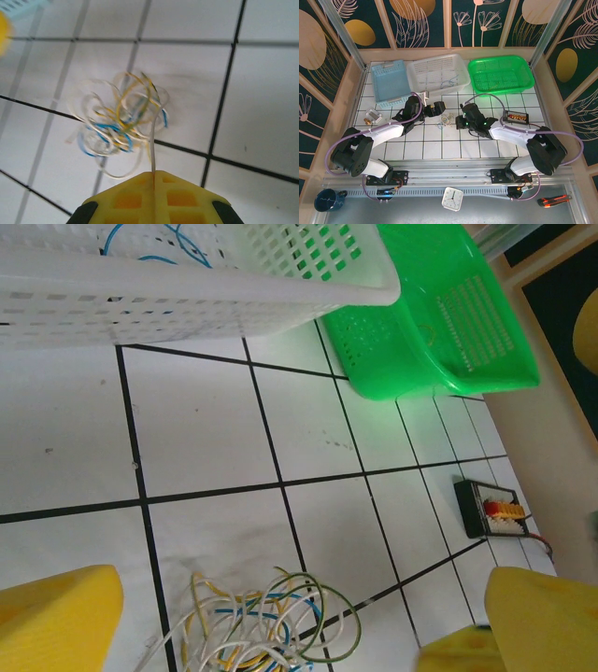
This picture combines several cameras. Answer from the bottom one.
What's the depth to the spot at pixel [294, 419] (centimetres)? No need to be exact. It's roughly 30 centimetres from the lens.
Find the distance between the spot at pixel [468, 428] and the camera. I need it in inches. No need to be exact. Looks like 21 inches.
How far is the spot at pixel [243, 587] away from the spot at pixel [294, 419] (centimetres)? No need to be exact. Best guess: 14 centimetres.
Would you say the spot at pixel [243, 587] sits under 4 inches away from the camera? No.
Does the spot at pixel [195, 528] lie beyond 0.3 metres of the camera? No.
